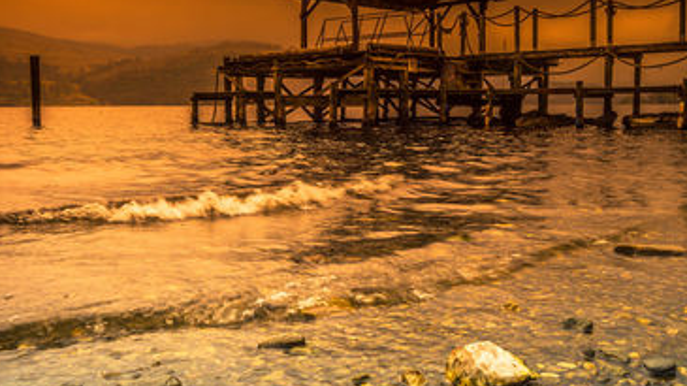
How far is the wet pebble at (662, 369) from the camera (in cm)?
272.1
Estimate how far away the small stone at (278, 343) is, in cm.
311.7
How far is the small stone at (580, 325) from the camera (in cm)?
330.4
